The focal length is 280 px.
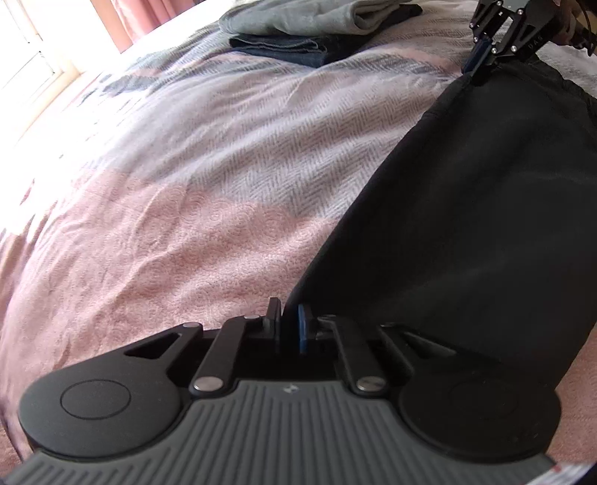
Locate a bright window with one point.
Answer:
[26, 56]

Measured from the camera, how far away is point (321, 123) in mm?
240

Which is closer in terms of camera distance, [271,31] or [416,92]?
[416,92]

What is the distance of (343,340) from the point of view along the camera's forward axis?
0.285 ft

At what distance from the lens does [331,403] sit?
0.054 m

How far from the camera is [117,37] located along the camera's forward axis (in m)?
1.008

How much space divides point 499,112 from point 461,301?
19.4 centimetres

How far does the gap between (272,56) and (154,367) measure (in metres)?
0.426

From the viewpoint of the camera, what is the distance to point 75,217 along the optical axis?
0.917 feet

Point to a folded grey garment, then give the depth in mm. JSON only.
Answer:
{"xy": [298, 16], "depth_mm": 315}

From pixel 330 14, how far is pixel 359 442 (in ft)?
1.389

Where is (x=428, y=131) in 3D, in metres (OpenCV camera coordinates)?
(0.106, -0.082, 0.190)

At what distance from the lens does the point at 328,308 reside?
0.151 m

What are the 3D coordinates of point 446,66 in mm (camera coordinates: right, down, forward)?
(191, -212, 260)

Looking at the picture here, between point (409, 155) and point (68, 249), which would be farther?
point (68, 249)

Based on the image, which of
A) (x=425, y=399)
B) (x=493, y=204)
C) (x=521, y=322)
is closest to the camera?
(x=425, y=399)

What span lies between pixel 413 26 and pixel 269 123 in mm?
329

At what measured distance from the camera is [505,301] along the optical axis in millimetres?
120

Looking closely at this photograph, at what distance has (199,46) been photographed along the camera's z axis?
46.1 cm
